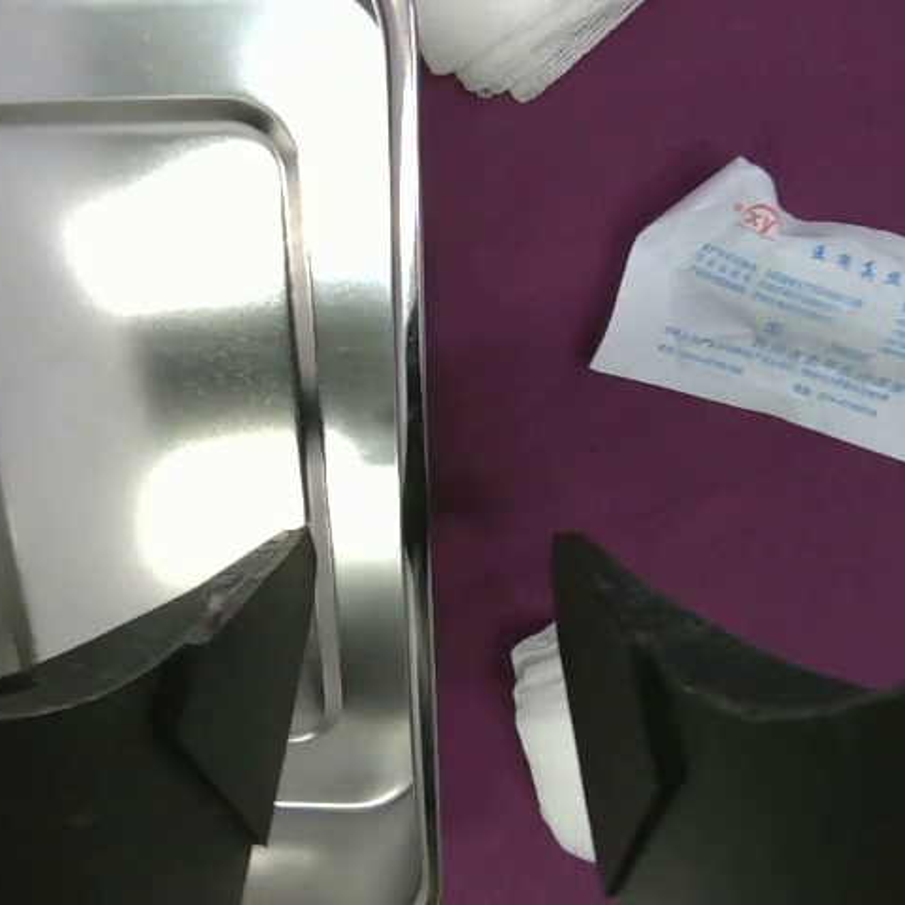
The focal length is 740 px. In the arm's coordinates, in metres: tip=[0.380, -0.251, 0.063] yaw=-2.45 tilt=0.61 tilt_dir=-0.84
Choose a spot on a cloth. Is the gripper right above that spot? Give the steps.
Cloth: pixel (540, 692)
Spot straight below the gripper: (441, 481)
Gap right in the picture ~ 0.026 m
Gap up in the picture ~ -0.055 m
Picture right, in the arm's axes = (cos(yaw), sin(yaw)) = (cos(-2.45), sin(-2.45)) = (-0.770, -0.638)
Picture up, in the arm's axes = (-sin(yaw), cos(yaw)) = (0.638, -0.770)
Move = gap right * picture right + gap up * picture up = 0.026 * (-0.770, -0.638) + (-0.055) * (0.638, -0.770) = (-0.055, 0.026) m
New position = tip + move = (0.380, -0.251) + (-0.055, 0.026) = (0.325, -0.225) m
Distance to move = sqrt((-0.055)**2 + 0.026**2) = 0.061 m
Lined up (within 0.02 m)? 0.061 >= 0.02, so no
